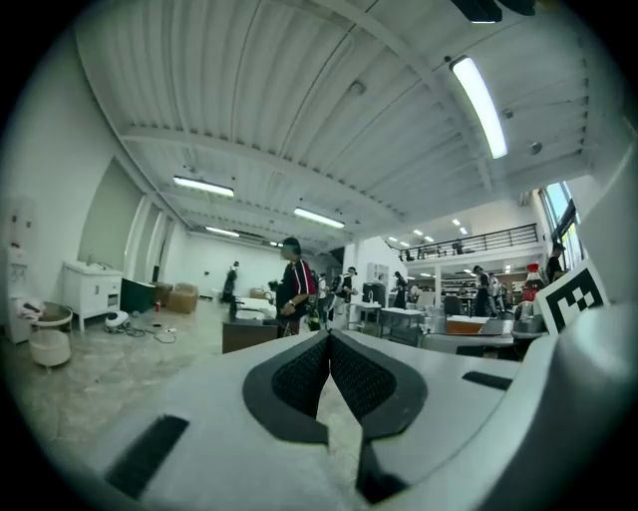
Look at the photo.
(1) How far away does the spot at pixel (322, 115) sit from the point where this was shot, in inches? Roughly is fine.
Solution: 50in
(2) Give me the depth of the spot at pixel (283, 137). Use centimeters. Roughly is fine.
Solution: 157cm
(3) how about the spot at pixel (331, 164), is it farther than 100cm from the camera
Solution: Yes
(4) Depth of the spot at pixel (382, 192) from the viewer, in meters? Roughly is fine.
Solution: 2.49m
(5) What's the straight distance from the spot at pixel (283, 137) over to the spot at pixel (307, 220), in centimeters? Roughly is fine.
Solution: 249cm
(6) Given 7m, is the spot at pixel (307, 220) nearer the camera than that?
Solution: Yes
